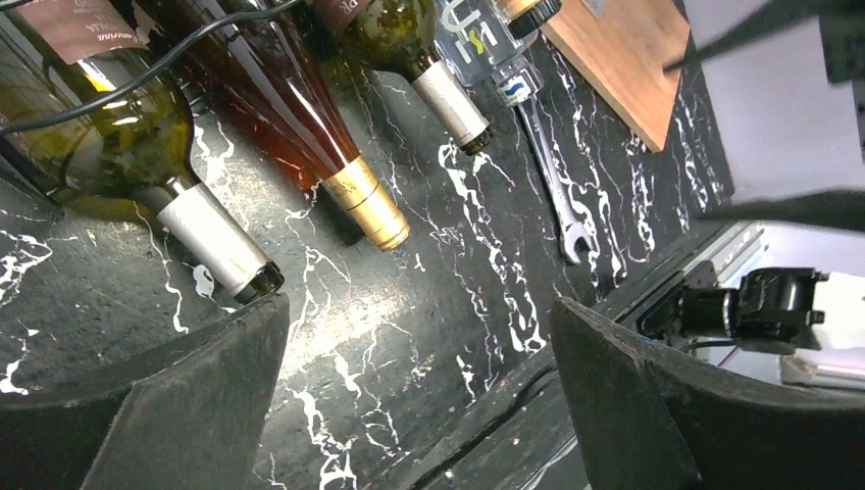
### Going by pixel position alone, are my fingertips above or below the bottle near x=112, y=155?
In the image, the fingertips are below the bottle near x=112, y=155.

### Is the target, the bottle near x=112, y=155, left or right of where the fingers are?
The answer is left.

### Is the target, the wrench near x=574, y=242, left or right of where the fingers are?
The answer is right.

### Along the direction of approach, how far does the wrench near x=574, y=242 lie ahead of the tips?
About 21.8 centimetres, forward only.

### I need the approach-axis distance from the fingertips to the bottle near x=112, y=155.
The bottle near x=112, y=155: 7.8 centimetres.

